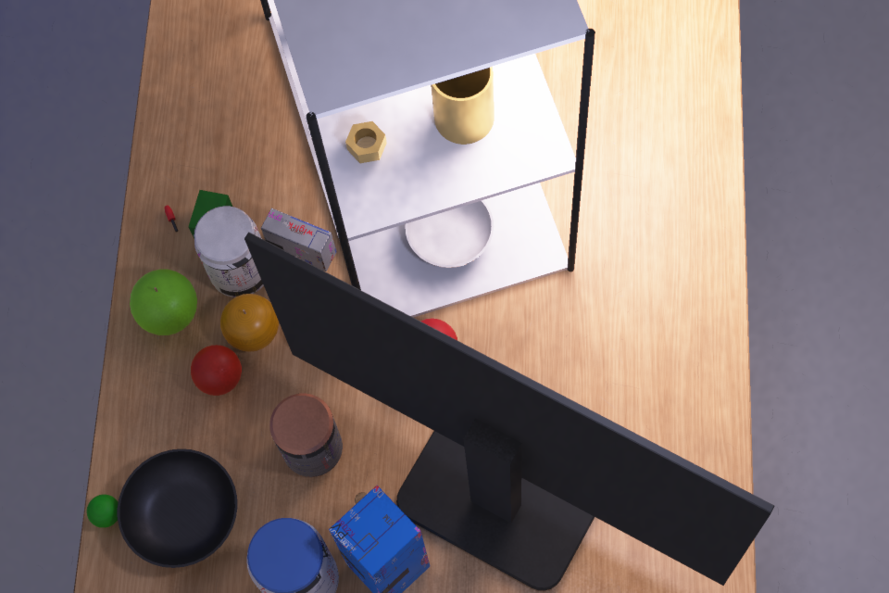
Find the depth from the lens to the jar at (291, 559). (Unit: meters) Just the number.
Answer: 1.70
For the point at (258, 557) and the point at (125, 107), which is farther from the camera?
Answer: point at (125, 107)
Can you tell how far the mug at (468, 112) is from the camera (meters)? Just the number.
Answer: 1.64
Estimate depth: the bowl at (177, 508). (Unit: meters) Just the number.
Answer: 1.87
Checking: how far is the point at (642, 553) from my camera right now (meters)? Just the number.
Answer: 1.83
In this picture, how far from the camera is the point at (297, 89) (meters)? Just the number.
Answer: 1.74
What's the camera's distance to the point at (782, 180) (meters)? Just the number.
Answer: 2.88
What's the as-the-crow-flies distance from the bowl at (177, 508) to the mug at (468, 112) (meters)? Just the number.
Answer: 0.61
